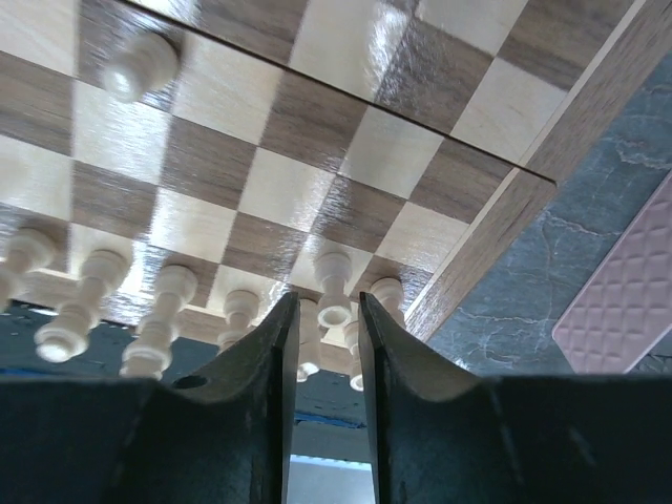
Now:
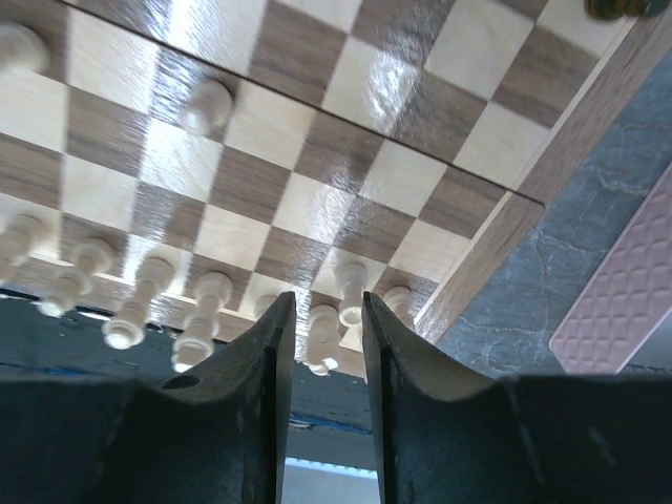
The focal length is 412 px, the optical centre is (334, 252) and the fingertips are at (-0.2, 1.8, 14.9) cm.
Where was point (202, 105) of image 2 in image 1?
[132, 62]
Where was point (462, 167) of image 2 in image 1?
[461, 139]
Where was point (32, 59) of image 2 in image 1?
out of view
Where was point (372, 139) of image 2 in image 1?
[352, 105]
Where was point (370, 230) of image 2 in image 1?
[353, 215]
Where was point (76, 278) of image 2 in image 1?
[4, 279]
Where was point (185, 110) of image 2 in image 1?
[107, 68]
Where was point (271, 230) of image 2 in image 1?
[237, 216]
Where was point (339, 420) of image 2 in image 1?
[327, 414]
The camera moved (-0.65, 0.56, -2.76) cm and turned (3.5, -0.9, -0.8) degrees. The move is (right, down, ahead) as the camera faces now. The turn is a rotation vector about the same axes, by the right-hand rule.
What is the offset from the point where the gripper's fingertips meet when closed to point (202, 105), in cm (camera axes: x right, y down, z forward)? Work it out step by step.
In image 1: (132, 62)
Lens distortion: small
With the camera's turn undone = (132, 62) rotated by (-3.5, 0.9, 0.8) degrees = (147, 90)
Disparity in x = 147 - 202 = -55 px
Pixels from centre = 147 - 334 = -187 px
Depth = (focal length * move right - pixels from centre * move ahead) / disparity = (412 * (-0.65) - (-187) * (-2.76)) / (-55) = (-267.8 - 516.12) / (-55) = -783.92 / (-55) = 14.3 cm
Right of the camera = (x - centre x) * depth / focal length = (202 - 334) * 14.3 / 412 = -4.6 cm
Down from the camera = (y - centre y) * depth / focal length = (105 - 252) * 14.3 / 412 = -5.1 cm
From the fingertips = (right, down, depth) - fingertips = (-4.6, -5.1, 14.3) - (-0.2, 1.8, 14.9) = (-4.4, -6.9, -0.6) cm
Is that point where the fingertips would close? no
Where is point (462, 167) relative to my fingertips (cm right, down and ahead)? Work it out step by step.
In image 1: (461, 139)
Lens distortion: small
With the camera's turn undone = (461, 139) rotated by (-3.5, 0.9, 0.8) degrees = (468, 167)
Disparity in x = 468 - 462 = 6 px, too small to triangulate
Estimated depth ≈ 17.8 cm
Right of the camera = (x - centre x) * depth / focal length = (462 - 334) * 17.8 / 412 = 5.5 cm
Down from the camera = (y - centre y) * depth / focal length = (167 - 252) * 17.8 / 412 = -3.7 cm
From the fingertips = (right, down, depth) - fingertips = (5.5, -3.7, 17.8) - (-0.2, 1.8, 14.9) = (5.7, -5.5, 2.9) cm
Is that point where the fingertips would close? no
